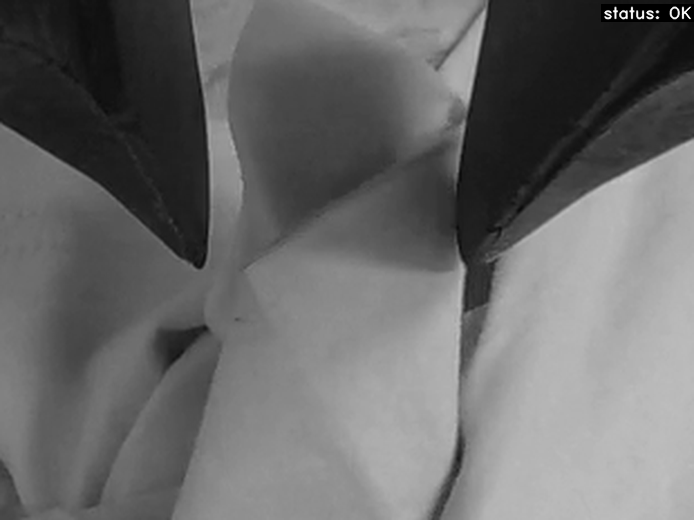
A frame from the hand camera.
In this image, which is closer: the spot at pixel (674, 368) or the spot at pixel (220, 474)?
the spot at pixel (220, 474)
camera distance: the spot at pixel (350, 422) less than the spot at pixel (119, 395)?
yep
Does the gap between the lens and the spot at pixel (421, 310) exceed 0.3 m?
nope
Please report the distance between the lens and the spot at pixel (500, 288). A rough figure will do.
0.17 m
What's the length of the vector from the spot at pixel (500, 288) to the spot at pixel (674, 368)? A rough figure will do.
0.05 m
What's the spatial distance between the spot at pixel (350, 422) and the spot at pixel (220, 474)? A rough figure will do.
0.02 m
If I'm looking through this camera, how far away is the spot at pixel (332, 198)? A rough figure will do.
0.15 m
